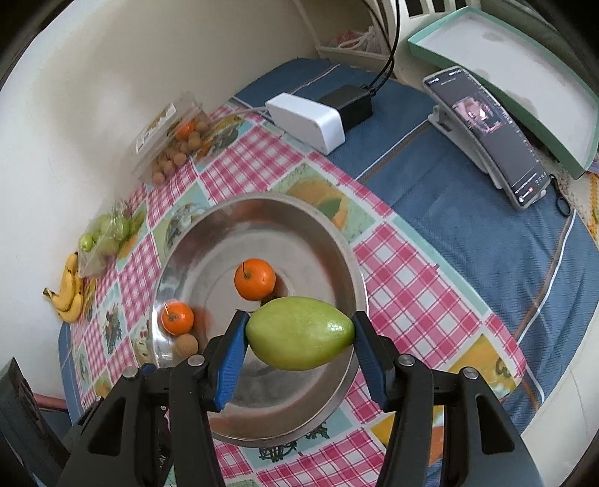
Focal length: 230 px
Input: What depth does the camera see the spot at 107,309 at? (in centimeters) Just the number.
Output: 32.5
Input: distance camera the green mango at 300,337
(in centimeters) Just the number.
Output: 9.8
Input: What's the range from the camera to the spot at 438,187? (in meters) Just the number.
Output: 0.181
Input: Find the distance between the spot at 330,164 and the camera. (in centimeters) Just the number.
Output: 23.4
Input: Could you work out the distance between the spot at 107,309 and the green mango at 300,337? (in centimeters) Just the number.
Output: 44.3
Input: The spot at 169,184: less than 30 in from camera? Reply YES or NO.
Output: YES
